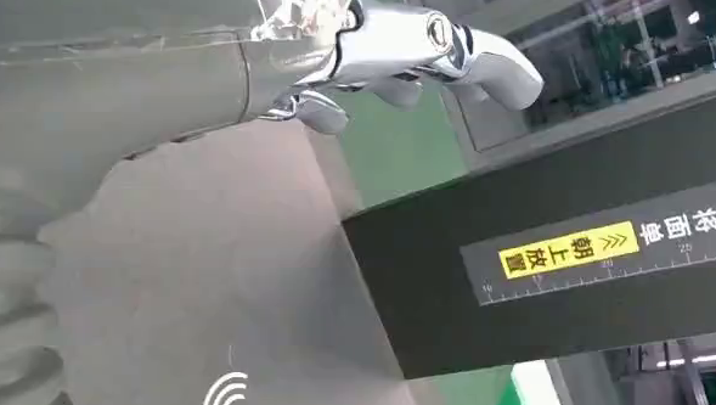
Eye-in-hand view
The spot at x=681, y=185 has a depth from the camera of 12 inches.
The spot at x=221, y=224 lies at a distance from the spot at x=167, y=307 of about 3 inches.
The camera is separated from the spot at x=167, y=307 by 11 inches.
The distance from the camera to the spot at x=657, y=151 comes out to 12 inches.
The z-distance from the camera to the spot at x=691, y=318 is 12 inches.
